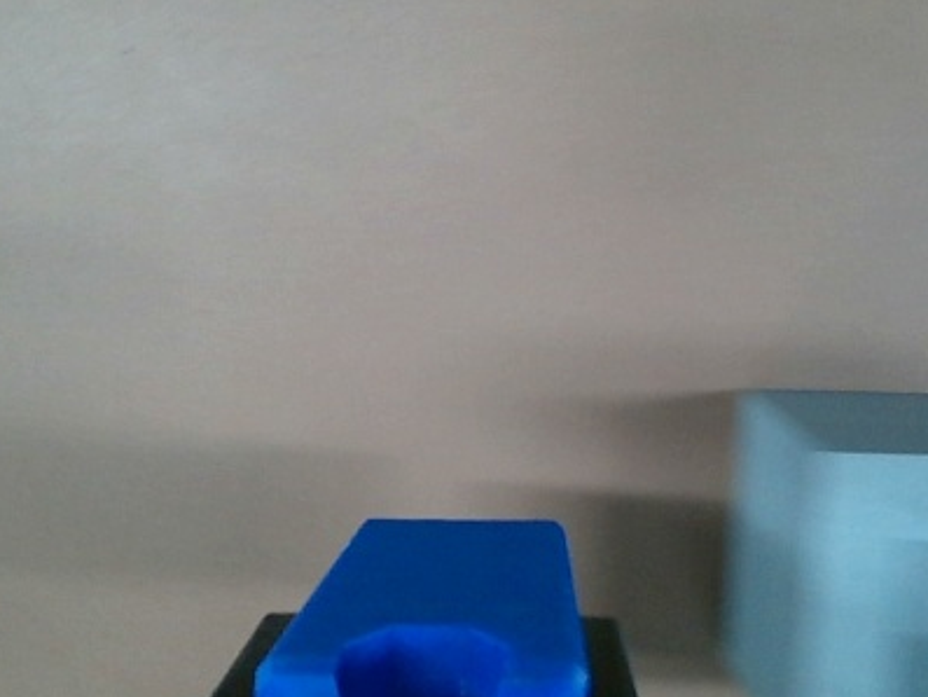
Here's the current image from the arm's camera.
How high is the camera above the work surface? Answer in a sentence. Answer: The camera is at 282 mm.
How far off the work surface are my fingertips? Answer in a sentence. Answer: The tips are 134 mm up.
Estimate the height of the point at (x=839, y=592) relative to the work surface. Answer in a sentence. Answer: It's 77 mm up.
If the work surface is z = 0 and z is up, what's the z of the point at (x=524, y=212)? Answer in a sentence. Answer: Its height is 0 mm.
